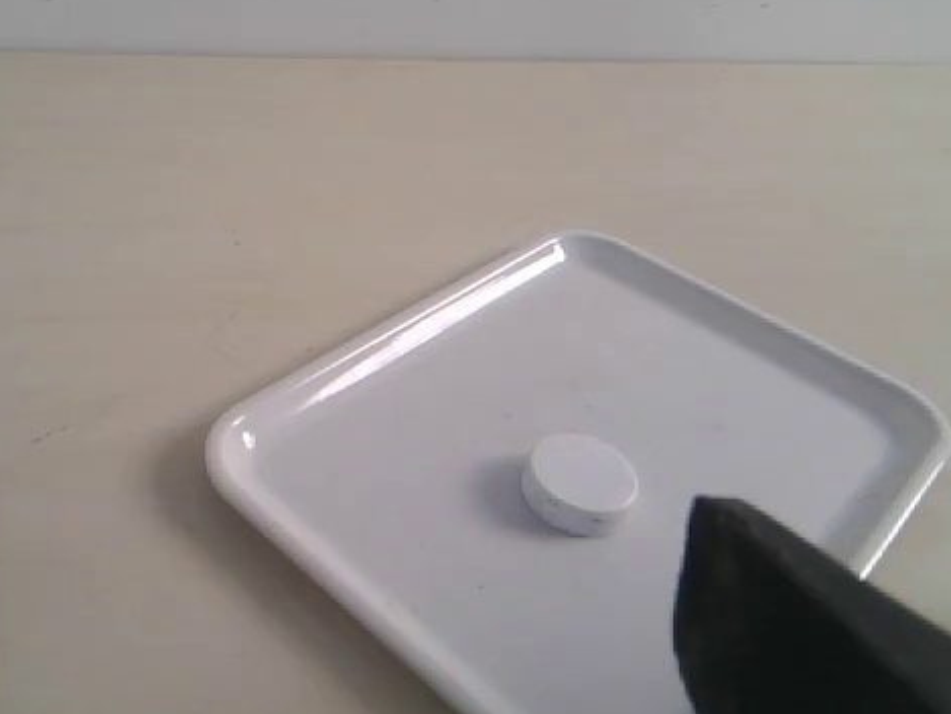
(1) Looking at the gripper, is the white tray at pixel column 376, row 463 off to its left or its right?
Solution: right
(2) For the white bottle cap, what's the left/right correction for the gripper, in meters? Round it.
Solution: right: 0.09
